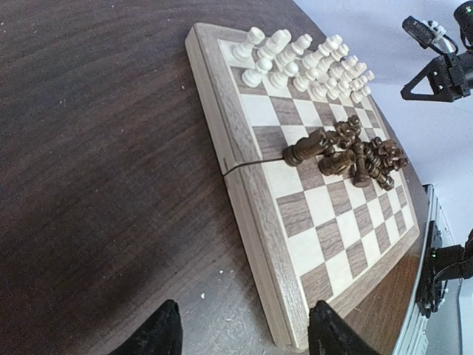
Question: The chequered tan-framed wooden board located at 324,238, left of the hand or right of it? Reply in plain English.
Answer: Relative to the end effector, the chequered tan-framed wooden board located at 324,238 falls on the right.

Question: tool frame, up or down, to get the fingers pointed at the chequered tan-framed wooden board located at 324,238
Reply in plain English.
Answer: To aim directly at the chequered tan-framed wooden board located at 324,238, the end effector must shift, in its own frame, down.

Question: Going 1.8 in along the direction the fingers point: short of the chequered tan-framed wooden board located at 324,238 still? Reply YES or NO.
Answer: YES

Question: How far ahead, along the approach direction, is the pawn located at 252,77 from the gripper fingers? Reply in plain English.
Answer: The remaining forward travel before the fingers are even with the pawn located at 252,77 is 15.1 cm.

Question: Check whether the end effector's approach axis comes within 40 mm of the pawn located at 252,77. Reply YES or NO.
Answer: NO

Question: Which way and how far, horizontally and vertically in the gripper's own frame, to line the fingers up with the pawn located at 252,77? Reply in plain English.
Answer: The sideways and vertical offset from the gripper's axis to the pawn located at 252,77 is 0.5 cm to the right and 8.8 cm up.

